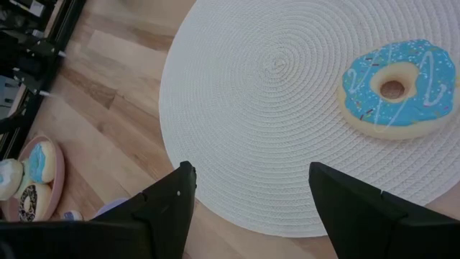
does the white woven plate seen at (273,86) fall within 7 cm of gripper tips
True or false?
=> false
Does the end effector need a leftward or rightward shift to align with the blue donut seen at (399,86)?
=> right
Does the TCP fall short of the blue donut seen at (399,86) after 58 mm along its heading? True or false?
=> true
